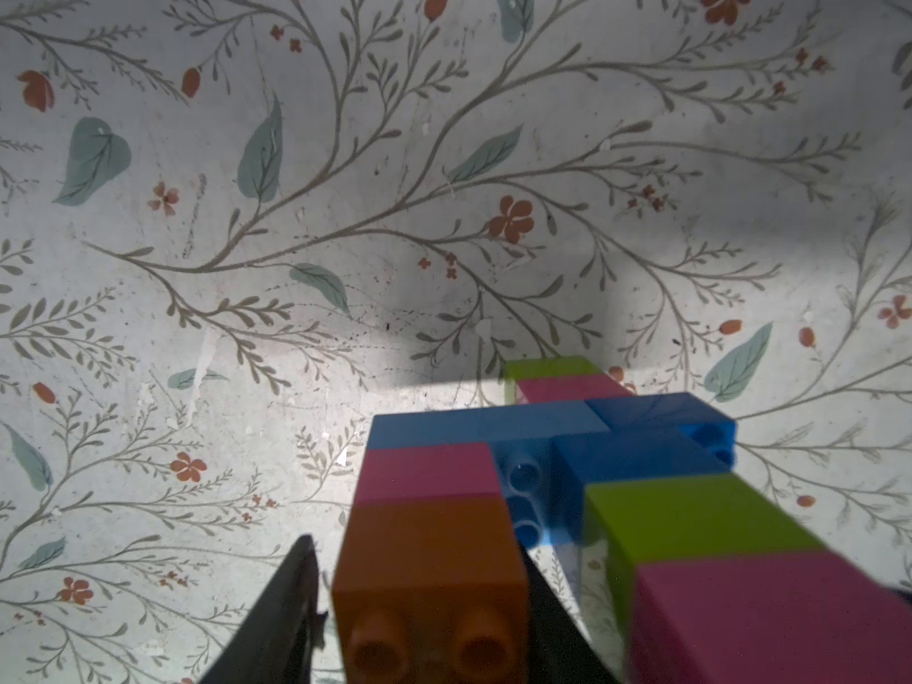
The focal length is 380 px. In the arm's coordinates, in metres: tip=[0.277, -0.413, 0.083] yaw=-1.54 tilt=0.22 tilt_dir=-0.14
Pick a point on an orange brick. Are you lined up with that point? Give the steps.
Orange brick: at (429, 582)
Going straight down, the gripper lands at: (414, 429)
Offset right in the image: about 0.001 m
Offset up in the image: about 0.024 m, ignoring height (the point only appears below the landing spot because of the viewpoint)
Image right, in the arm's axes = (cos(yaw), sin(yaw)) = (cos(-1.54), sin(-1.54)) = (0.031, -1.000)
Image up, in the arm's axes = (-sin(yaw), cos(yaw)) = (1.000, 0.031)
Move = offset right * image right + offset up * image up = 0.001 * (0.031, -1.000) + 0.024 * (1.000, 0.031) = (0.024, 0.000) m
Target = tip + move = (0.277, -0.413) + (0.024, 0.000) = (0.301, -0.413) m
Length of the move = sqrt(0.024^2 + 0.000^2) = 0.024 m
Lined up (within 0.02 m)? 0.024 >= 0.02, so no
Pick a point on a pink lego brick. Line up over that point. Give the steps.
Pink lego brick: at (452, 471)
Going straight down, the gripper lands at: (414, 429)
Offset right in the image: about 0.007 m
Offset up in the image: about 0.026 m, ignoring height (the point only appears below the landing spot because of the viewpoint)
Image right, in the arm's axes = (cos(yaw), sin(yaw)) = (cos(-1.54), sin(-1.54)) = (0.031, -1.000)
Image up, in the arm's axes = (-sin(yaw), cos(yaw)) = (1.000, 0.031)
Move = offset right * image right + offset up * image up = 0.007 * (0.031, -1.000) + 0.026 * (1.000, 0.031) = (0.026, -0.006) m
Target = tip + move = (0.277, -0.413) + (0.026, -0.006) = (0.303, -0.419) m
Length of the move = sqrt(0.026^2 + (-0.006)^2) = 0.027 m
Already lined up (within 0.02 m)? 0.027 >= 0.02, so no
